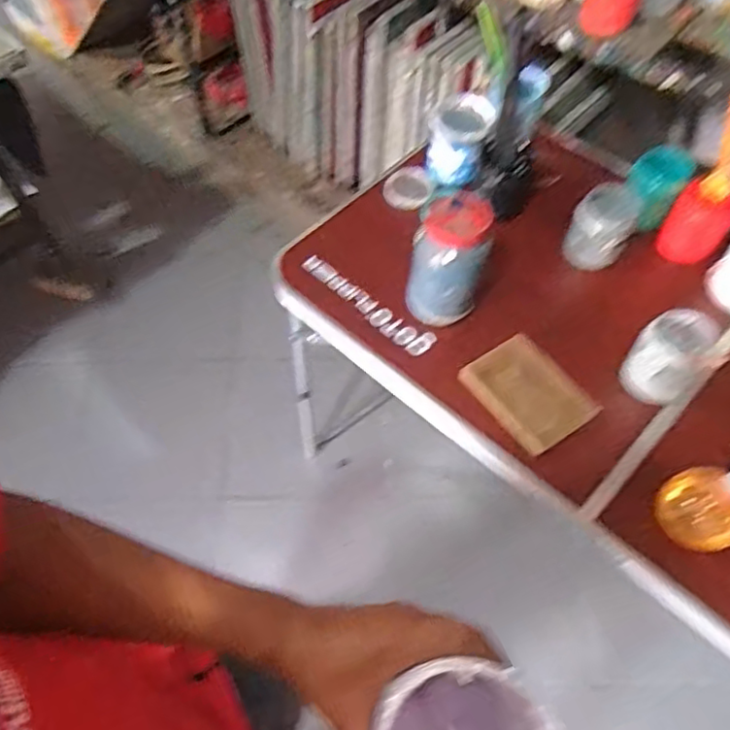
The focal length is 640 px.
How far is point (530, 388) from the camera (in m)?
0.83
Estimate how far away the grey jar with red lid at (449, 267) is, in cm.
89.8
